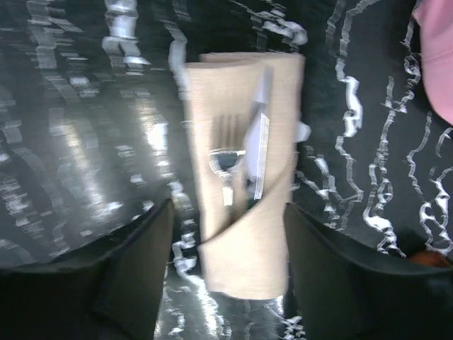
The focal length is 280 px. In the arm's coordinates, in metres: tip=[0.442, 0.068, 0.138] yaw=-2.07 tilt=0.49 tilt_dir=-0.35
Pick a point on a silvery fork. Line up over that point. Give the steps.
Silvery fork: pixel (228, 134)
Spot straight below the gripper: (237, 150)
Gap right in the image ≈ -0.007 m
Gap up in the image ≈ 0.015 m
Image right, in the arm's axes = (cos(yaw), sin(yaw)) = (cos(-2.07), sin(-2.07)) = (-0.479, -0.878)
Image up, in the arm's axes = (-sin(yaw), cos(yaw)) = (0.878, -0.479)
Move = gap right * image right + gap up * image up = -0.007 * (-0.479, -0.878) + 0.015 * (0.878, -0.479) = (0.017, -0.001) m
Goal = tip + move = (0.442, 0.068) + (0.017, -0.001) = (0.459, 0.067) m
Length of the move = sqrt(0.017^2 + (-0.001)^2) = 0.017 m
Lined up before moving (within 0.02 m)? 0.017 < 0.02, so yes
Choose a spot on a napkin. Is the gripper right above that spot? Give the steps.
Napkin: pixel (244, 254)
Spot straight below the gripper: (237, 150)
Gap right in the image ≈ 0.008 m
Gap up in the image ≈ -0.111 m
Image right, in the arm's axes = (cos(yaw), sin(yaw)) = (cos(-2.07), sin(-2.07)) = (-0.479, -0.878)
Image up, in the arm's axes = (-sin(yaw), cos(yaw)) = (0.878, -0.479)
Move = gap right * image right + gap up * image up = 0.008 * (-0.479, -0.878) + (-0.111) * (0.878, -0.479) = (-0.101, 0.046) m
Goal = tip + move = (0.442, 0.068) + (-0.101, 0.046) = (0.341, 0.114) m
Length of the move = sqrt((-0.101)^2 + 0.046^2) = 0.111 m
Lined up (within 0.02 m)? 0.111 >= 0.02, so no
